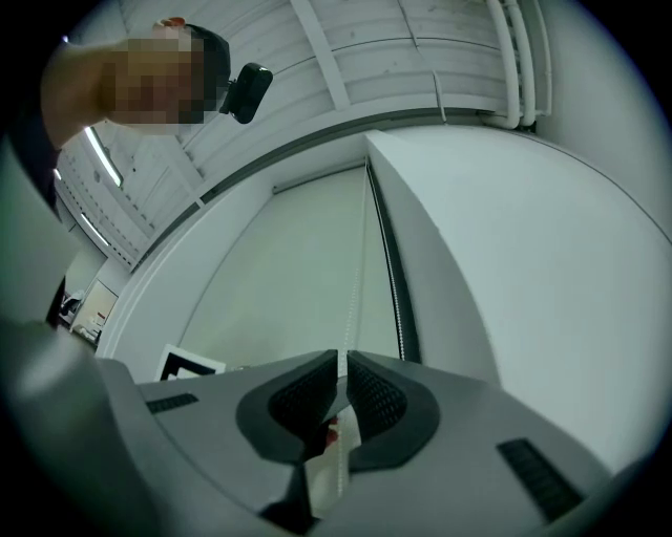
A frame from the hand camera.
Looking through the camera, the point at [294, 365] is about 0.08m away.
